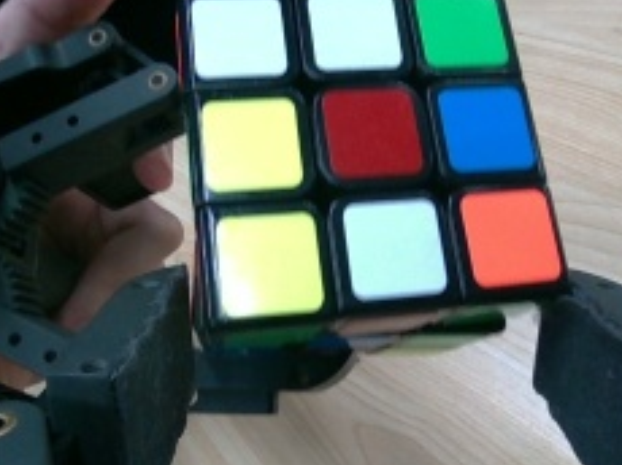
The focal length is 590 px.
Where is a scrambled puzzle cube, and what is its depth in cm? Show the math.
Location: (377, 225)
Edges: (192, 175), (540, 152)
Size in the image = sqrt((540 - 192)**2 + (175 - 152)**2) = 349 px
Actual size ~ 6.2 cm
Distance = focal length * actual size / size in the image = 590 * 6.2 / 349 = 10.5 cm
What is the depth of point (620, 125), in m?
0.247
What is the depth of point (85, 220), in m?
0.193
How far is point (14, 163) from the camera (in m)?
0.143
